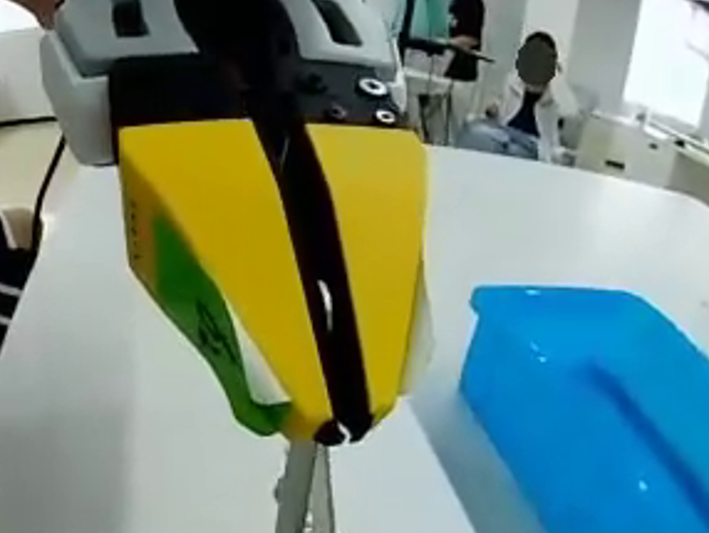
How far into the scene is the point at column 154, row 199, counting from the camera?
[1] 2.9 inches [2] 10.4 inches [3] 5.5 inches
[1]
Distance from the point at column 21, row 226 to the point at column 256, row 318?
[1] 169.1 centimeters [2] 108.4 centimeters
[2]
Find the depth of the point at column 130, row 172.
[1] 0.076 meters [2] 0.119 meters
[1]
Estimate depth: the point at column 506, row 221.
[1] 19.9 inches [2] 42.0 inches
[1]
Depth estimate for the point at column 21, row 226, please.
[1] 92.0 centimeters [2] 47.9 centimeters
[1]
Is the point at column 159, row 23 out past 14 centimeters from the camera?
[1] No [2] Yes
[1]
